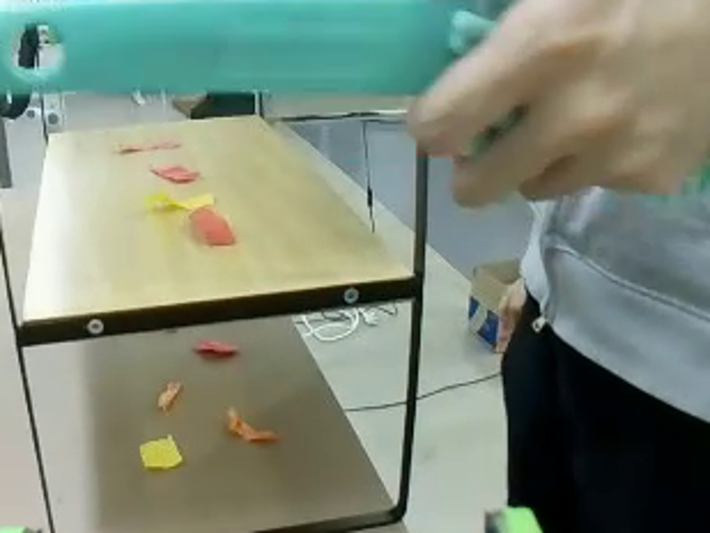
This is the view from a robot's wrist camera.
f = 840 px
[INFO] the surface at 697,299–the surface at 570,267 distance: 11.4 centimeters
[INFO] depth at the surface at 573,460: 68.3 centimeters
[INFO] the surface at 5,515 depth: 46.6 centimeters
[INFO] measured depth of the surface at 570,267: 62.2 centimeters
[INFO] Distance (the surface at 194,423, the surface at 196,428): 0.5 centimeters
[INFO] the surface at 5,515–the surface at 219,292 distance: 22.2 centimeters
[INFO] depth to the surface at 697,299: 53.3 centimeters
